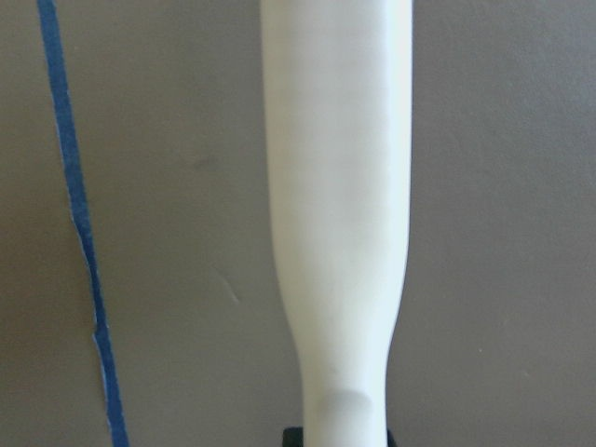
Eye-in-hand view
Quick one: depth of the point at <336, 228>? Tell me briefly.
I'd say 105 millimetres.
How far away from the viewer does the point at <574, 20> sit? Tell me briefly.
The point at <574, 20> sits about 194 millimetres away.
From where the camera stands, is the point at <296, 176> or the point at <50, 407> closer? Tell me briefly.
That would be the point at <296, 176>.
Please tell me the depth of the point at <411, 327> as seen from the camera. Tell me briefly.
Estimated at 222 millimetres.
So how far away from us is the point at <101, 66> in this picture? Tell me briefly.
The camera is 219 millimetres from the point at <101, 66>.
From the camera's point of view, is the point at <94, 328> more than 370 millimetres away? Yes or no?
No.
